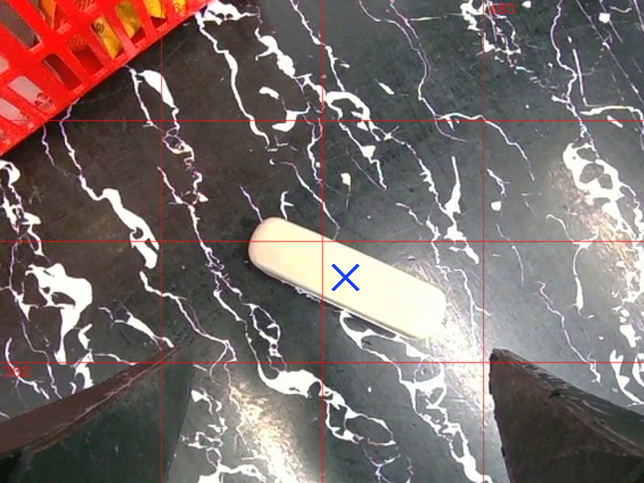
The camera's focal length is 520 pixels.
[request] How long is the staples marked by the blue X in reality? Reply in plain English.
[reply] It's about 10.5 cm long.
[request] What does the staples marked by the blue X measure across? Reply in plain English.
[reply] Best guess: 2.9 cm.
